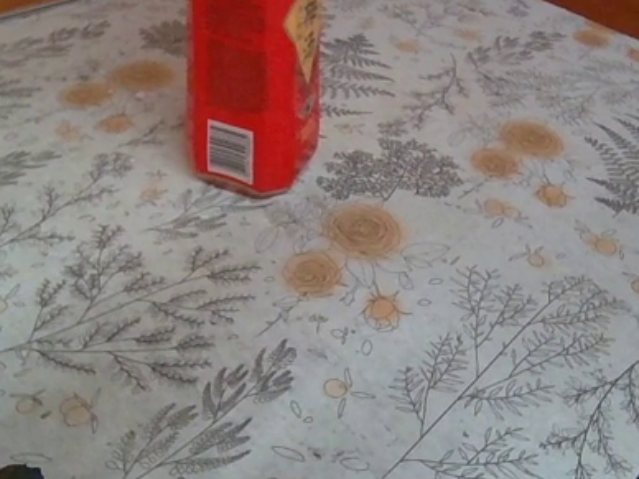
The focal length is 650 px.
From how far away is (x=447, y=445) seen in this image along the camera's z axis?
241 mm

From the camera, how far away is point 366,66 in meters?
0.46

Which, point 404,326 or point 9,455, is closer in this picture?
point 9,455

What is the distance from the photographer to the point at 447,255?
1.047 feet

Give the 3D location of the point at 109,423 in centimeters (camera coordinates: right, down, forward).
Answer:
(-7.8, 6.9, 23.7)

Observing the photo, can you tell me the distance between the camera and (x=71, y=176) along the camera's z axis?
13.47 inches

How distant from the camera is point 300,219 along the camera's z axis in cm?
33.1

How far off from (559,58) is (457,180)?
19.4 cm

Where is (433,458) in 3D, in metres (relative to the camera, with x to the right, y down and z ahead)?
(0.043, 0.082, 0.236)

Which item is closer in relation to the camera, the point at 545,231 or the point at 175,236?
the point at 175,236

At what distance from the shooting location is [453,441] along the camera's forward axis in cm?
24.2

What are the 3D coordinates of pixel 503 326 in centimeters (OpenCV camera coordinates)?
(8.3, 4.0, 28.7)

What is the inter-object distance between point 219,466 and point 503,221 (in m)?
0.20

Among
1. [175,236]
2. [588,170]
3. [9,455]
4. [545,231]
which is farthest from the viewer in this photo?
[588,170]

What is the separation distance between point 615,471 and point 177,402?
0.17 m

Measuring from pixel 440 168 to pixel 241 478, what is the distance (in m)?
0.22

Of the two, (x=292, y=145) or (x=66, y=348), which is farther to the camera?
(x=292, y=145)

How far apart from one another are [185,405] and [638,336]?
0.668 feet

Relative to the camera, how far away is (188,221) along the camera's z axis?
32.4 cm

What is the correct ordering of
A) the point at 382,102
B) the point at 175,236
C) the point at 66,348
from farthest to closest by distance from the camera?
the point at 382,102
the point at 175,236
the point at 66,348

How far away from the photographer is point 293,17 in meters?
0.28

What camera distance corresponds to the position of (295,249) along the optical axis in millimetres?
315

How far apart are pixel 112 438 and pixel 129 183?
0.497 feet
